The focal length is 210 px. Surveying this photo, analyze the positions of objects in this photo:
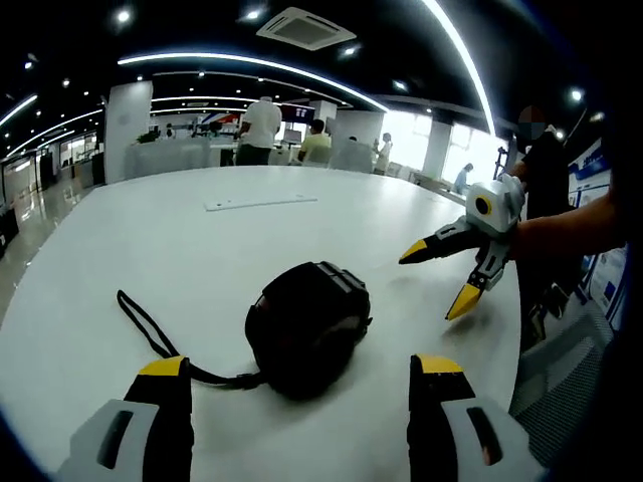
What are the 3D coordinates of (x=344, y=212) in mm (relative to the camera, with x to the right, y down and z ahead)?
(71, -95, 469)

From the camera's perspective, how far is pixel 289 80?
12.654 ft

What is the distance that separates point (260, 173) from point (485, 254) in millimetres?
734

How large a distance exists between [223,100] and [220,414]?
266.94 inches

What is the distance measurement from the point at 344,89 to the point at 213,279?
5757mm

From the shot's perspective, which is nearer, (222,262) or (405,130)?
(222,262)

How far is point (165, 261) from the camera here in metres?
0.232

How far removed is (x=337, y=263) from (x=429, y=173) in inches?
208.33

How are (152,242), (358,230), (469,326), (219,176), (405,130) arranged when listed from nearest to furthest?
1. (469,326)
2. (152,242)
3. (358,230)
4. (219,176)
5. (405,130)

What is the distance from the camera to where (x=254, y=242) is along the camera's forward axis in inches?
11.94

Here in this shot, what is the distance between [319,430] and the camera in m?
0.109

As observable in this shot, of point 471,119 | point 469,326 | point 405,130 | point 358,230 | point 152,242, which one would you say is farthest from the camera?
point 405,130

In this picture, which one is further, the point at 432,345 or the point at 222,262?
the point at 222,262

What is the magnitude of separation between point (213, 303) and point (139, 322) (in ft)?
0.276

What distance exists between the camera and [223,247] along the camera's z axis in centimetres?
28.1

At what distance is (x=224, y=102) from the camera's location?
15.045ft

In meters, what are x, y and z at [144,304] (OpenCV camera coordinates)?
(-0.177, 0.053, 0.168)

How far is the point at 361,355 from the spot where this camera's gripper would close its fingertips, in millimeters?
72

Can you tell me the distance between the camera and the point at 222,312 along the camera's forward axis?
0.611 feet

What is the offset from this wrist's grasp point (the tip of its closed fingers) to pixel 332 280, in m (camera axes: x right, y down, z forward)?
(0.008, -0.044, 0.006)

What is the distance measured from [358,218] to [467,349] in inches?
13.50

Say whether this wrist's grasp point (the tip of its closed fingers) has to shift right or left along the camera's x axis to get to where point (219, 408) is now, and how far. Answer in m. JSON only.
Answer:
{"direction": "left", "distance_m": 0.069}

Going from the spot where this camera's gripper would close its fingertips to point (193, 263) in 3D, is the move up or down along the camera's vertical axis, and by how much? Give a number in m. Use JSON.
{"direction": "up", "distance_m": 0.047}

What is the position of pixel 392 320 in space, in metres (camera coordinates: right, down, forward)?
(0.084, 0.070, 0.207)

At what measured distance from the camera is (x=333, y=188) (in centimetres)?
66.6

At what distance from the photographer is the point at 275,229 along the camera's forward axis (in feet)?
1.146

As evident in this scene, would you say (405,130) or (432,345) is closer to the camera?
(432,345)
